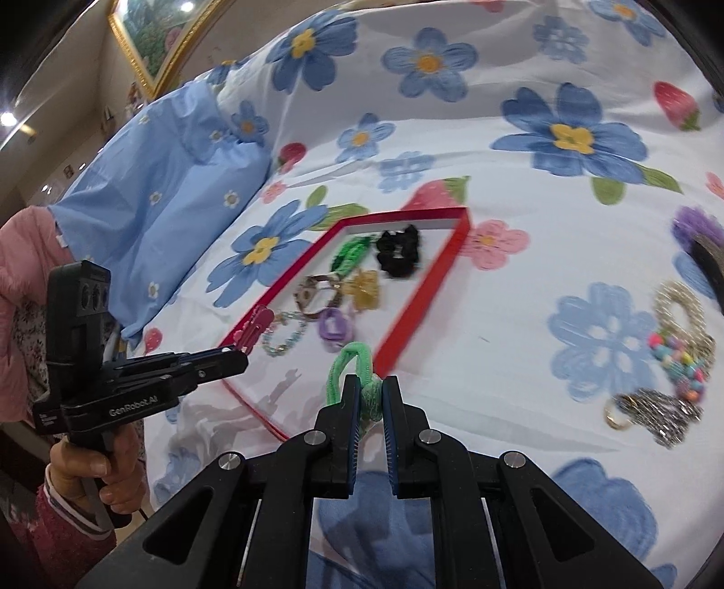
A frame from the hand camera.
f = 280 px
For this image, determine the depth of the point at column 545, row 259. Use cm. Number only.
22.1

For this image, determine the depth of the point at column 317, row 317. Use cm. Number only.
30.0

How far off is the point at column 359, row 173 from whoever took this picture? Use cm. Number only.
51.0

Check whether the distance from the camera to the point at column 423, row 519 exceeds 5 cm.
yep

